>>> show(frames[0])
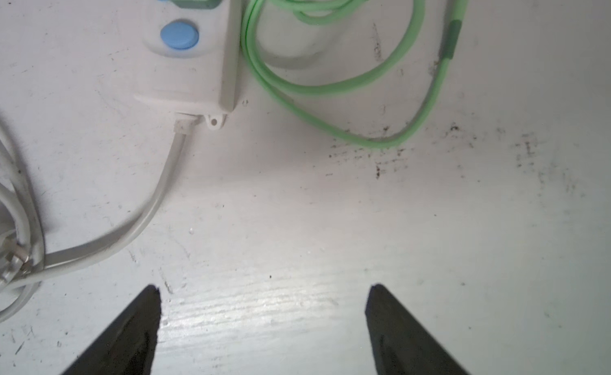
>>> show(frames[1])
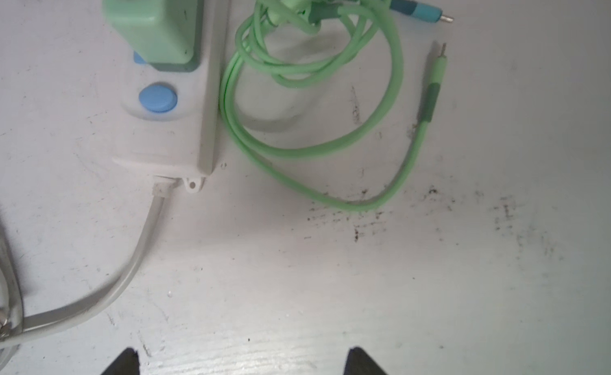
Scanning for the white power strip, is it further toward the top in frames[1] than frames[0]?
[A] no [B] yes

[A] no

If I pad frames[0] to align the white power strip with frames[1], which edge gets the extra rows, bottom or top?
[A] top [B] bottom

[A] top

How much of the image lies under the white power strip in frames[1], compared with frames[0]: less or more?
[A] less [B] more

[A] less

